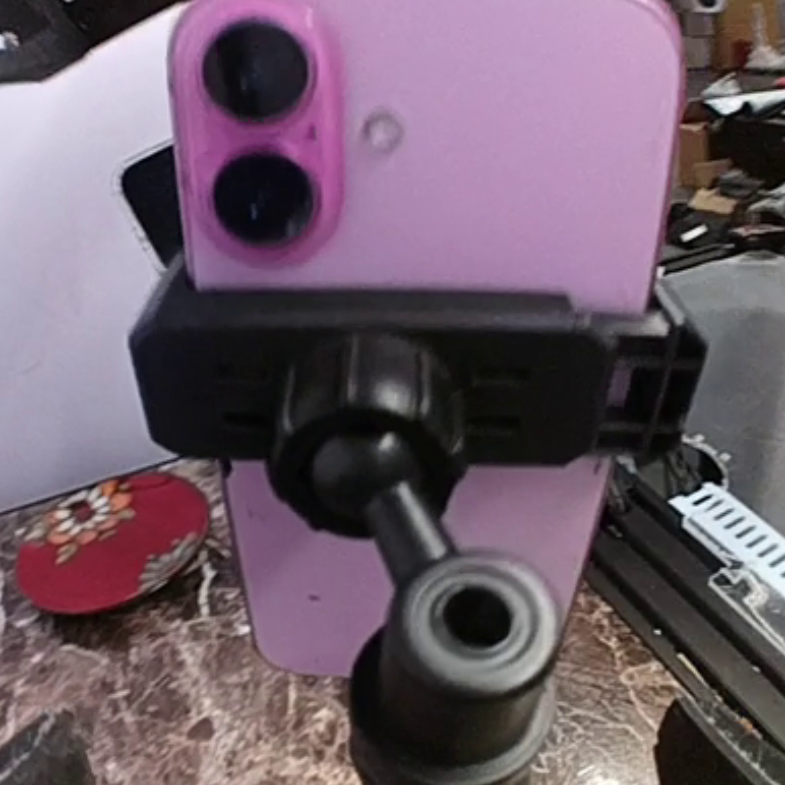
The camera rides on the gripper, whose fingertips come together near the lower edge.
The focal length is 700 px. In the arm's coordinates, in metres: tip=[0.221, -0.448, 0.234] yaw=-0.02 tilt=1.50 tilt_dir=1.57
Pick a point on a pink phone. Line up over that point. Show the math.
Pink phone: at (430, 121)
Spot straight below the gripper: (378, 755)
Offset right in the picture: about 0.022 m
Offset up in the picture: about 0.038 m
Picture right, in the arm's axes = (cos(yaw), sin(yaw)) = (cos(-0.02), sin(-0.02)) = (1.000, -0.020)
Picture up, in the arm's axes = (-sin(yaw), cos(yaw)) = (0.020, 1.000)
Move = offset right * picture right + offset up * picture up = 0.022 * (1.000, -0.020) + 0.038 * (0.020, 1.000) = (0.023, 0.038) m
Goal = tip + move = (0.221, -0.448) + (0.023, 0.038) = (0.244, -0.410) m
Distance to move = sqrt(0.023^2 + 0.038^2) = 0.044 m
Lined up to begin with (within 0.02 m)? 0.044 >= 0.02, so no
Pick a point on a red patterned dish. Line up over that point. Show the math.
Red patterned dish: at (110, 541)
Spot straight below the gripper: (378, 755)
Offset right in the picture: about -0.235 m
Offset up in the picture: about 0.322 m
Picture right, in the arm's axes = (cos(yaw), sin(yaw)) = (cos(-0.02), sin(-0.02)) = (1.000, -0.020)
Picture up, in the arm's axes = (-sin(yaw), cos(yaw)) = (0.020, 1.000)
Move = offset right * picture right + offset up * picture up = -0.235 * (1.000, -0.020) + 0.322 * (0.020, 1.000) = (-0.229, 0.327) m
Goal = tip + move = (0.221, -0.448) + (-0.229, 0.327) = (-0.008, -0.121) m
Distance to move = sqrt((-0.229)^2 + 0.327^2) = 0.399 m
Lined up to begin with (within 0.02 m)? 0.399 >= 0.02, so no
